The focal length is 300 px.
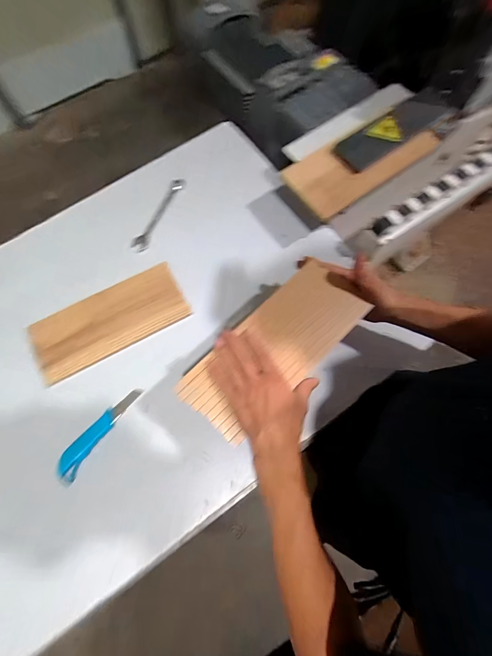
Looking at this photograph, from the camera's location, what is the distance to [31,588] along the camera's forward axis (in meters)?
0.478

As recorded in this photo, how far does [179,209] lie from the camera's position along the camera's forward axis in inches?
26.48

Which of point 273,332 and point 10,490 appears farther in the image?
point 10,490

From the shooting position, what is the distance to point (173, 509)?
0.507 metres

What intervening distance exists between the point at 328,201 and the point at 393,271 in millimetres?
1242

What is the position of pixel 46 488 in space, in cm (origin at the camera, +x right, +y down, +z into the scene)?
(-35.7, 28.7, 53.0)

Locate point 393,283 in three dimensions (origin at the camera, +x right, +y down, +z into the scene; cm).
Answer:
(77.7, -23.0, 162.7)

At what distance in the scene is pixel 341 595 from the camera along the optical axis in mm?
333

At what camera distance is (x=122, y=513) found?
0.503 metres

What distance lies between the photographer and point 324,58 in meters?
0.771

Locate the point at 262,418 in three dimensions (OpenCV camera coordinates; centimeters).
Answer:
(2.0, 11.4, 37.9)

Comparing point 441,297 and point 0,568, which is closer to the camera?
point 0,568

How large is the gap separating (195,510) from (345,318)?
0.403 meters

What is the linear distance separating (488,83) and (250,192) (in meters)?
0.495

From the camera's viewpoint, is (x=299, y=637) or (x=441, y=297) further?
(x=441, y=297)

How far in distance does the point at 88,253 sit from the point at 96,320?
0.547ft

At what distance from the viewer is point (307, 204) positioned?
59.4 centimetres

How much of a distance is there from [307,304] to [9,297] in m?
0.590

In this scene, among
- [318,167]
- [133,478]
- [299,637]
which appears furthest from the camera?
[318,167]

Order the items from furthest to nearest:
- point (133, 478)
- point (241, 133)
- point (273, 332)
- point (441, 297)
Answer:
point (441, 297) → point (241, 133) → point (133, 478) → point (273, 332)

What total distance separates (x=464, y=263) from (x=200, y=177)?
5.510ft

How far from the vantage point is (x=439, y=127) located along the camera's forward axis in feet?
2.132

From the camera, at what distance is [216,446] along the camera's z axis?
0.541 m
